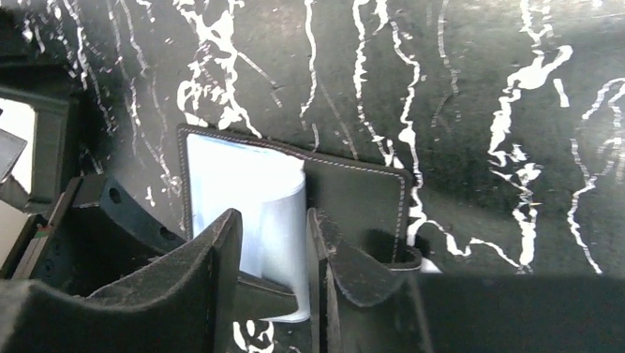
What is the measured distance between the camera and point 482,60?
16.9 centimetres

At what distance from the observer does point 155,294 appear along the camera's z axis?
71 millimetres

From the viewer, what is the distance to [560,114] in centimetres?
16.1

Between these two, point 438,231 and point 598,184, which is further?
point 438,231

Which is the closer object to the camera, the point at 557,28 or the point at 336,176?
the point at 557,28

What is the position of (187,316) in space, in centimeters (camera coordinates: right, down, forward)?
(-2.5, 2.7, 7.9)

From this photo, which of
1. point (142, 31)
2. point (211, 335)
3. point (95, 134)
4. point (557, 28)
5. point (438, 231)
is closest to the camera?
point (211, 335)

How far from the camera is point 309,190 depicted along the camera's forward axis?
9.14 inches

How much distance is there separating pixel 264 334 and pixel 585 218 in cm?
21.4

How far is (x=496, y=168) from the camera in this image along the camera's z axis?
17.9 centimetres

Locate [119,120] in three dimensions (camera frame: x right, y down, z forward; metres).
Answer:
(-0.150, -0.044, 0.307)

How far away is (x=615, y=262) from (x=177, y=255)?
6.67 inches

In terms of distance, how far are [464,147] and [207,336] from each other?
0.136 metres

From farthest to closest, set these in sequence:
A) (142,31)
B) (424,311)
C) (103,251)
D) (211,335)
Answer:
(142,31)
(103,251)
(211,335)
(424,311)

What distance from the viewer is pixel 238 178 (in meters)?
0.245

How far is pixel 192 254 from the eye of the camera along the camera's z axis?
0.318 ft

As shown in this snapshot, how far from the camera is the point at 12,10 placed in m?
0.341

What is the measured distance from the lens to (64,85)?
0.305 m

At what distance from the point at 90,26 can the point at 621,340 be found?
345 mm

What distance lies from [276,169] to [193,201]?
3.10 inches

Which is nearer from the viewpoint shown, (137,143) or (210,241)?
(210,241)

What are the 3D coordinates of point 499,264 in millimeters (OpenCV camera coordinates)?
(86, 40, 191)

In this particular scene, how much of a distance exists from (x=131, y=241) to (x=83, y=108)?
0.684 ft
